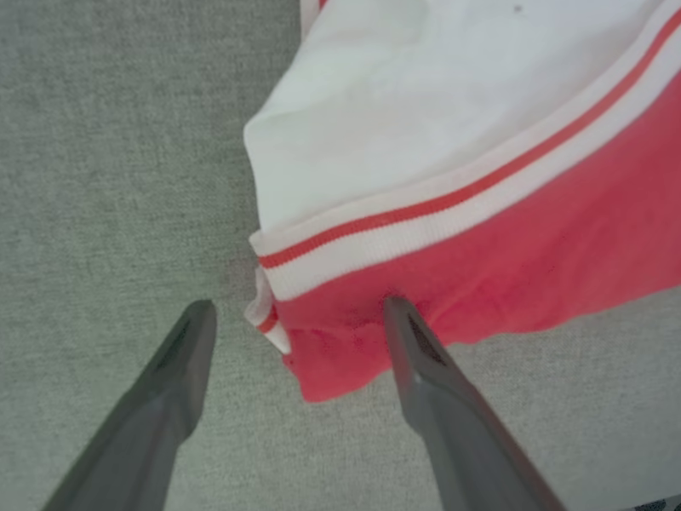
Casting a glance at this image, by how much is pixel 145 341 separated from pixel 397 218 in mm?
80

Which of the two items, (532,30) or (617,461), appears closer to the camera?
(532,30)

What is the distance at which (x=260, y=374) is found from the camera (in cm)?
13.0

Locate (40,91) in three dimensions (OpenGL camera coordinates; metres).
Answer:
(-0.071, 0.039, -0.094)

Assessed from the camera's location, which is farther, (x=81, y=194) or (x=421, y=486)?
(x=421, y=486)

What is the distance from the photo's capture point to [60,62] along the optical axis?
9.3cm

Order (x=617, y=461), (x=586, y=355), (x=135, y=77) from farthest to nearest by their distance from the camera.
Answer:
(x=617, y=461) > (x=586, y=355) > (x=135, y=77)

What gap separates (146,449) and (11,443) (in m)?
0.09

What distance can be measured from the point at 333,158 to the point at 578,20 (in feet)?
0.23

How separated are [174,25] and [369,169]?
0.189 feet

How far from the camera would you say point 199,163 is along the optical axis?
106 millimetres

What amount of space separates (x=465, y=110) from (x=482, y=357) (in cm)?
8.5

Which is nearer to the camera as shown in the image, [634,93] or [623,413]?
[634,93]

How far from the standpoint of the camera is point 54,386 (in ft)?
0.38

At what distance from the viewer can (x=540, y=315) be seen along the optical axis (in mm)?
126

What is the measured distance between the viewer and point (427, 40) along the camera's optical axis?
0.10m

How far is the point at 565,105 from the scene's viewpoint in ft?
0.35

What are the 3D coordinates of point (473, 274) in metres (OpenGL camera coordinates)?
(0.036, -0.005, -0.114)

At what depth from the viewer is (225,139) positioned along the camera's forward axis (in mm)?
106

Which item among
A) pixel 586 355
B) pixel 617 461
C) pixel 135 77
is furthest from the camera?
pixel 617 461

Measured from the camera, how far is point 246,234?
0.11 m

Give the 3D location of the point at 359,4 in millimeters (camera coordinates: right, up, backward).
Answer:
(4, 57, -96)

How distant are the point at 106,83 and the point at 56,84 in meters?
0.01
